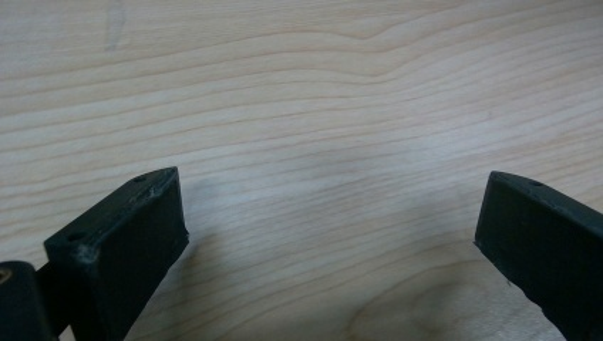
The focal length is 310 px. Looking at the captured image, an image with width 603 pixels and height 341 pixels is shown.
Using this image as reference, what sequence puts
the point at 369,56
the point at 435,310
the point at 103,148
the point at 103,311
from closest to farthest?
the point at 103,311, the point at 435,310, the point at 103,148, the point at 369,56

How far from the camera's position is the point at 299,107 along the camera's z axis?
0.428 ft

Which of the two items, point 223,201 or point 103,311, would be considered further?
point 223,201

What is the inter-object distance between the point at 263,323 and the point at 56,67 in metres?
0.147

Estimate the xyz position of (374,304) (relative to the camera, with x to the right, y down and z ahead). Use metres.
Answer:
(0.022, 0.041, 0.095)

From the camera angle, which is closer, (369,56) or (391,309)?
(391,309)

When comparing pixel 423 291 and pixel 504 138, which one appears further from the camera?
pixel 504 138

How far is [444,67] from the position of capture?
5.58 inches

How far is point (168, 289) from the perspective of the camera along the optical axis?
97mm

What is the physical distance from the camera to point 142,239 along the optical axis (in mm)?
69

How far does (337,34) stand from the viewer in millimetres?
152

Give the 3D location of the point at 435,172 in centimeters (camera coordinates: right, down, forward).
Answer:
(5.1, 0.1, 11.6)

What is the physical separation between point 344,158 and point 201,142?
57 millimetres

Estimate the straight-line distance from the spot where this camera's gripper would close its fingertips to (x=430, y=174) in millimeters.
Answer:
39

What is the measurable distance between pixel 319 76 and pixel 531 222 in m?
0.098

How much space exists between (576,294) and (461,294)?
0.036 metres

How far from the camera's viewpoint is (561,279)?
0.217 ft

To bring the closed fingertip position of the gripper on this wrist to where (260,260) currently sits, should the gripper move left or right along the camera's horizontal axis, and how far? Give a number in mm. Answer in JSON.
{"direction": "left", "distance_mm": 23}

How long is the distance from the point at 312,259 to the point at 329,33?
110 millimetres

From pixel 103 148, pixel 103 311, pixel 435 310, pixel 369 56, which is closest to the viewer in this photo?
pixel 103 311

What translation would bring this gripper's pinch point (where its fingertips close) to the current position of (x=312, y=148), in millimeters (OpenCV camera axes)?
(-5, -16, 7)

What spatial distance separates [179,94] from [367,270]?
4.12 inches

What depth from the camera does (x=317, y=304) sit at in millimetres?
95

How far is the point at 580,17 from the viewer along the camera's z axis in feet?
0.520

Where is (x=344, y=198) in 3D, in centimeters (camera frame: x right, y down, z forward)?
(1.5, 1.0, 11.1)

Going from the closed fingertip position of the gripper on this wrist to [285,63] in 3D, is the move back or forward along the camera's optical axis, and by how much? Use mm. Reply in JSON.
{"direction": "forward", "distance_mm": 29}

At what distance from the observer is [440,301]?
0.311 ft
